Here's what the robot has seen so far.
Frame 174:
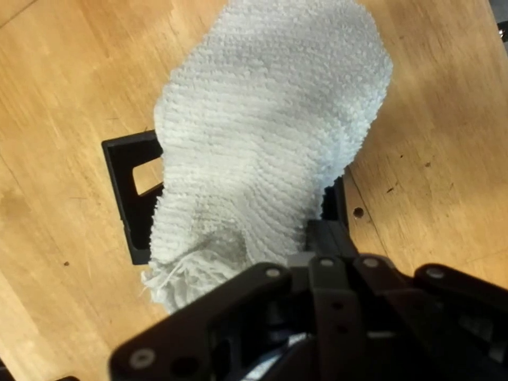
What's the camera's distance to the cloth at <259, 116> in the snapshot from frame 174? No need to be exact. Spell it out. eighteen centimetres
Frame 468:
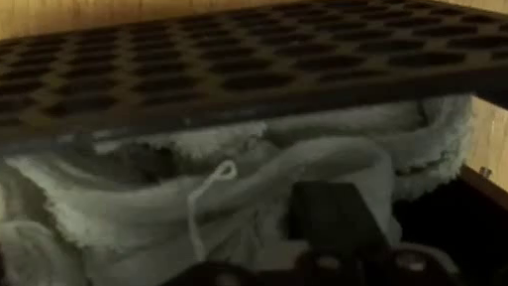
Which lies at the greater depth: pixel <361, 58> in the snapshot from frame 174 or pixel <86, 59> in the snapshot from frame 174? pixel <86, 59> in the snapshot from frame 174
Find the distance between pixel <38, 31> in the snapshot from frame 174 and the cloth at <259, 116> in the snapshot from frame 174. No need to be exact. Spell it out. twenty-nine centimetres
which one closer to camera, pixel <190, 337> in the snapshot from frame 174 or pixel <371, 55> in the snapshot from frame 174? pixel <190, 337> in the snapshot from frame 174
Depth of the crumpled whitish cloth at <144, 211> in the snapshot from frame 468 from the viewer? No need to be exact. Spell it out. eighteen centimetres
